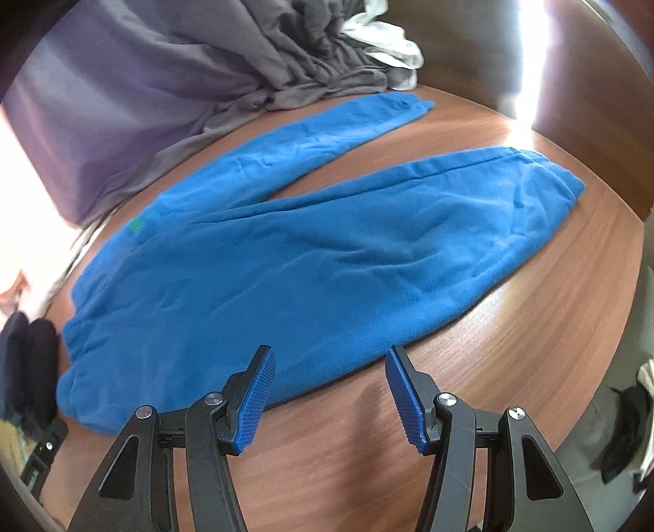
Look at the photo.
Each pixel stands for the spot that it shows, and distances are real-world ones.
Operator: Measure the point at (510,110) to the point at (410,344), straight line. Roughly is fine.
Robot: 41cm.
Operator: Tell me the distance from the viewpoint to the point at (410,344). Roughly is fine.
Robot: 14cm.
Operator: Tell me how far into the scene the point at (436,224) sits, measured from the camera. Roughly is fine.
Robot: 17cm.
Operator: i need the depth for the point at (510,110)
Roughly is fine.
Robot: 25cm.
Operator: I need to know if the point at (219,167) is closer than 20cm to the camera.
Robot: No.
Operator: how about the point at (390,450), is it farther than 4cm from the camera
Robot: Yes.
